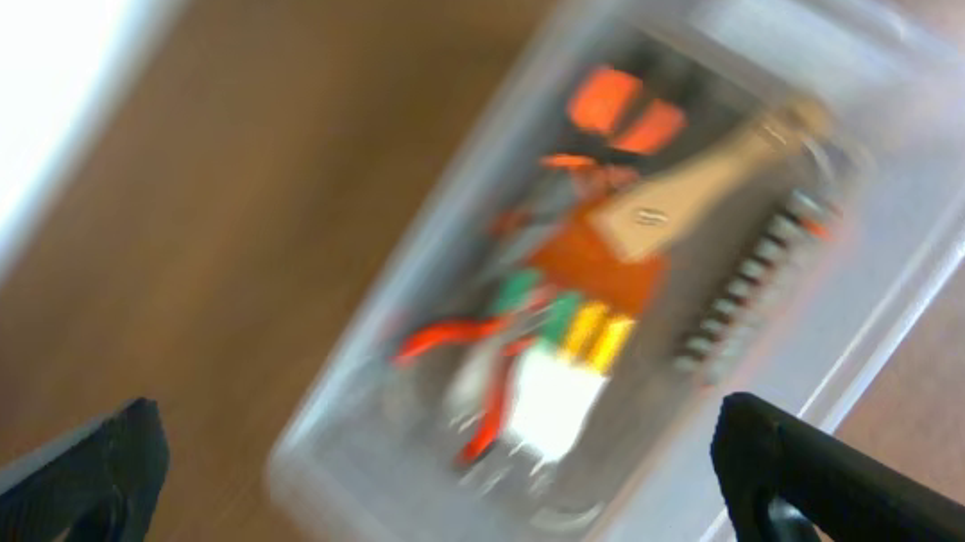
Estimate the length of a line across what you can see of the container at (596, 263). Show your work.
Real size ~ 27.8 cm
Endpoints: (448, 168), (839, 421)
Size in the image = sqrt((839 - 448)**2 + (421 - 168)**2) = 466 px
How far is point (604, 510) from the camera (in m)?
0.356
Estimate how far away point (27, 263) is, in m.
0.444
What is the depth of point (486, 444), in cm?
34.8
